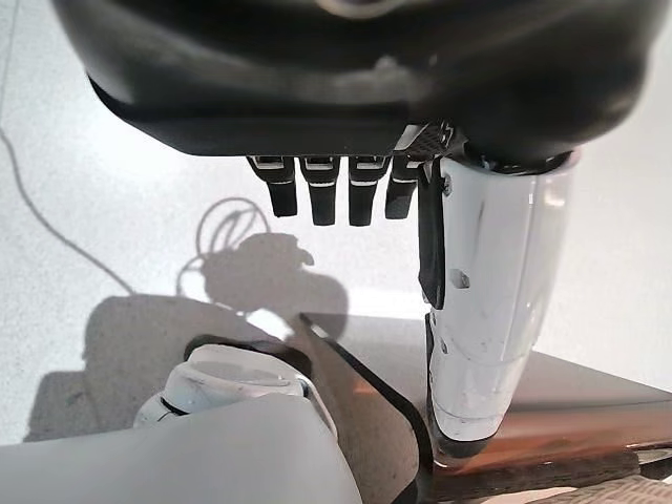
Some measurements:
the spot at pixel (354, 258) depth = 575 millimeters
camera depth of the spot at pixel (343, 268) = 568 millimeters
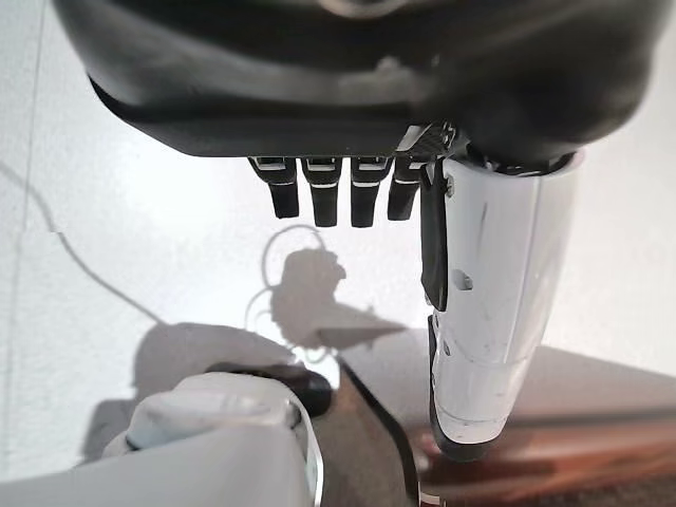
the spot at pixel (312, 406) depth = 488 millimeters
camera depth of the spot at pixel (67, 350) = 461 millimeters
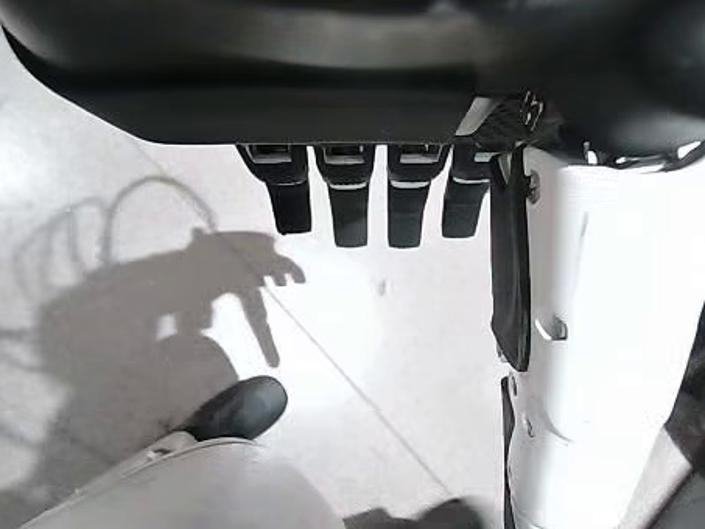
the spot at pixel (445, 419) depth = 625 millimeters
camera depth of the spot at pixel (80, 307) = 548 millimeters
